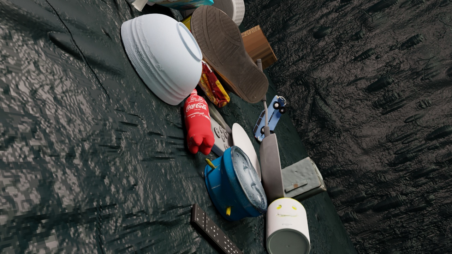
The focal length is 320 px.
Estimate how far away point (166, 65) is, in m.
0.475
